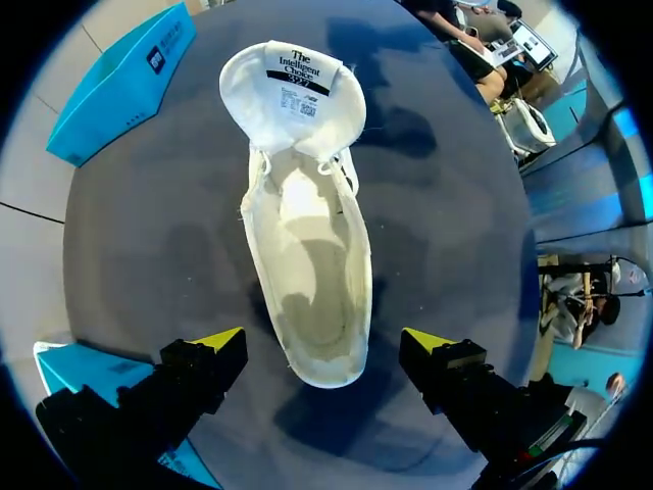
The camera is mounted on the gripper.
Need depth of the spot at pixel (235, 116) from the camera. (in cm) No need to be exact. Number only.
10
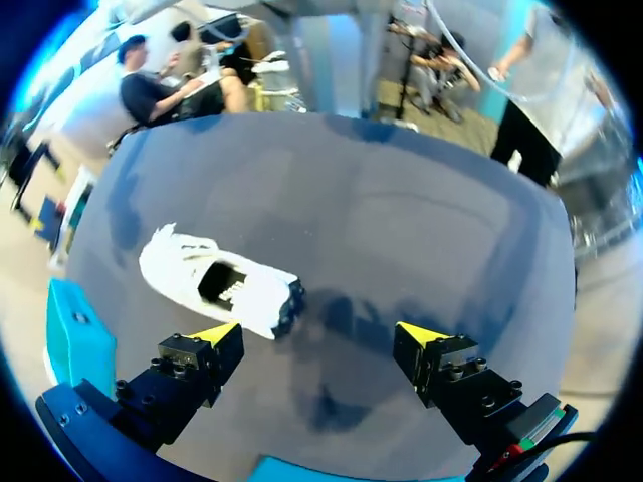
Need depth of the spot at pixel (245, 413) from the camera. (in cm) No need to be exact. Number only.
23
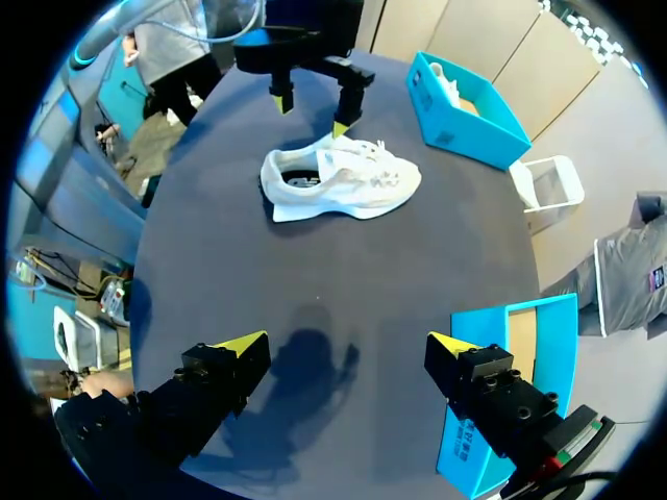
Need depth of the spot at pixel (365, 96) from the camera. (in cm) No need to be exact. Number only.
51
